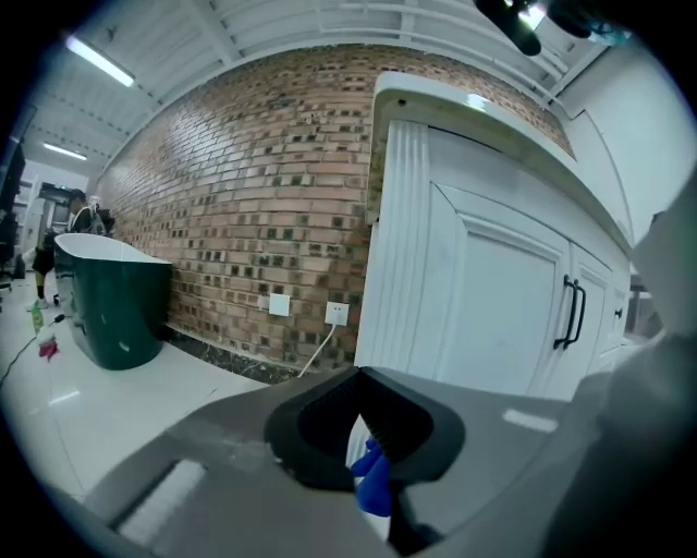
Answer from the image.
What's the z-distance of the point at 350,144 from the camera? Tell me briefly.
=> Relative to the camera, the point at 350,144 sits at a depth of 23.9 inches.
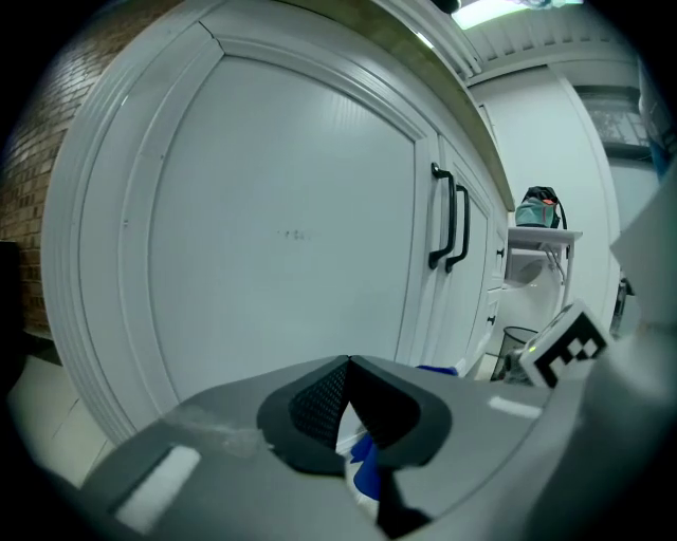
What's the z-distance of the point at 262,142 from the camera? Tell me briefly.
=> Relative to the camera, the point at 262,142 sits at a depth of 2.7 inches.
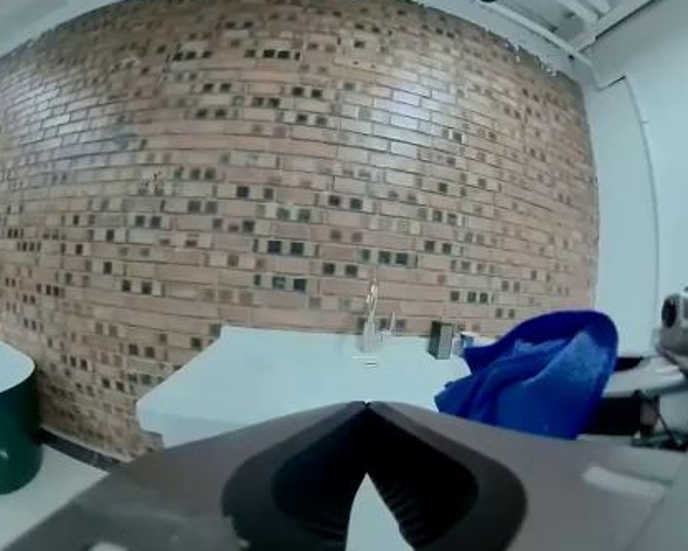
What's the z-distance of the point at 249,164 from the camera? Tell me briefly.
=> Relative to the camera, the point at 249,164 sits at a depth of 32.3 inches.
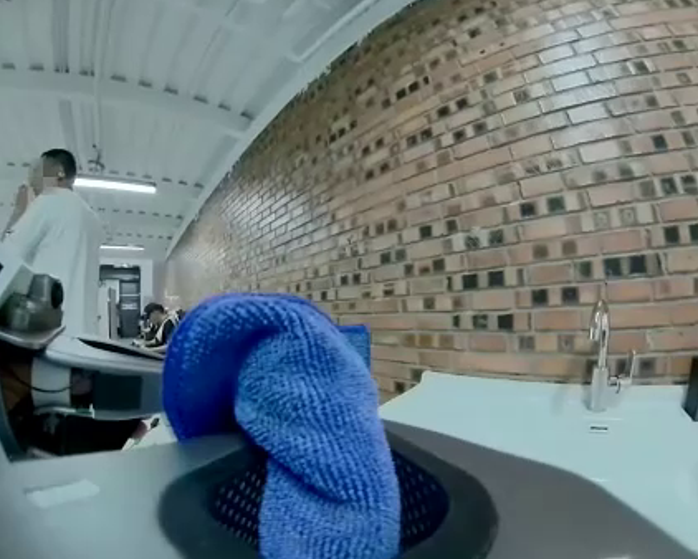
What's the z-distance of the point at 288,73 from the camera? Tell me briefly.
=> Relative to the camera, the point at 288,73 sits at a depth of 66.9 inches.
